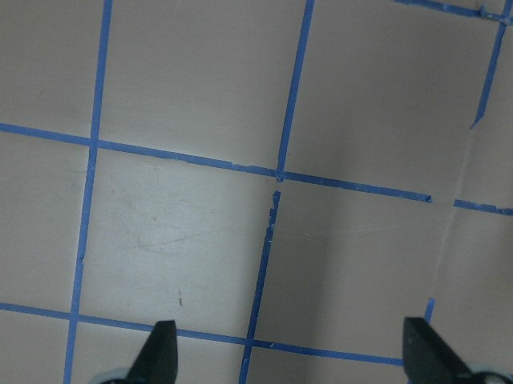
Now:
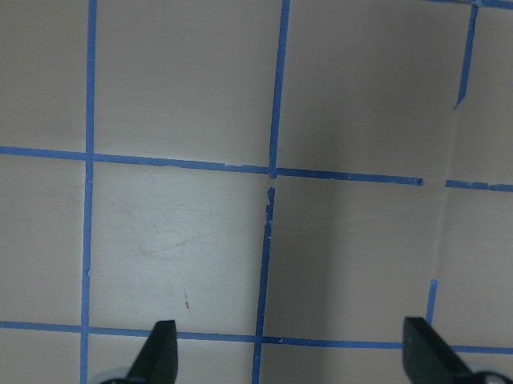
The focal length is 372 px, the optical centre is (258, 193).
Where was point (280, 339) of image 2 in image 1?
[271, 344]
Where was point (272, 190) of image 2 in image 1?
[277, 193]
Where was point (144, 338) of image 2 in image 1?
[134, 331]
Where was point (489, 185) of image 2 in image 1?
[497, 208]
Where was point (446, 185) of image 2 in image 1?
[455, 204]
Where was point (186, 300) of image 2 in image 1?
[179, 296]
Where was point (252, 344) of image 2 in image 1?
[242, 346]
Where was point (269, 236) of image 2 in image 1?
[270, 240]
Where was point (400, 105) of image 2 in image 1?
[416, 119]
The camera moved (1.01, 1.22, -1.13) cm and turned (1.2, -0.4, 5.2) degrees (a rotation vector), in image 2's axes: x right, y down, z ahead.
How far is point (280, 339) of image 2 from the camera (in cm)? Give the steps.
Same point in image 1: (271, 344)
Lens distortion: small
With the camera's turn undone = (271, 344) rotated by (-1.2, 0.4, -5.2) degrees = (288, 351)
Parallax in y = 351 − 339 = 12 px
Pixels from centre = 351 − 193 = 158 px
Depth = (focal length × move down − pixels from centre × move ahead) / parallax = (372 × 1.22 − 158 × (-1.13)) / 12 = (453.84 − (-178.54)) / 12 = 632.38 / 12 = 52.7 cm
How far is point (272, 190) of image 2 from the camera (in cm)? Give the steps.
Same point in image 1: (277, 193)
Lens distortion: small
With the camera's turn undone = (277, 193) rotated by (-1.2, 0.4, -5.2) degrees = (280, 199)
Parallax in y = 199 − 190 = 9 px, too small to triangulate
Estimated depth ≈ 49.6 cm
